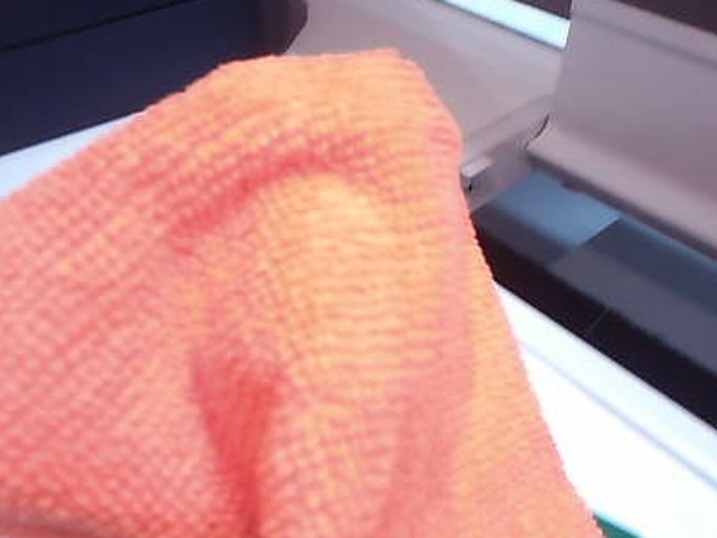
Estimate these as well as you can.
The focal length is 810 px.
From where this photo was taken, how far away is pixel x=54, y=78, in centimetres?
33.4 centimetres
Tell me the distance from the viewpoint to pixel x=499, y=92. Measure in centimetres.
36.2 centimetres
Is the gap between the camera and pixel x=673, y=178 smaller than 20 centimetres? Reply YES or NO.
NO
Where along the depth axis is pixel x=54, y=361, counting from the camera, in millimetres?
91 millimetres
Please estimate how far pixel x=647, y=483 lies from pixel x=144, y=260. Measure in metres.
0.159 metres
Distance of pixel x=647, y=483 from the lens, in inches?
8.2 inches
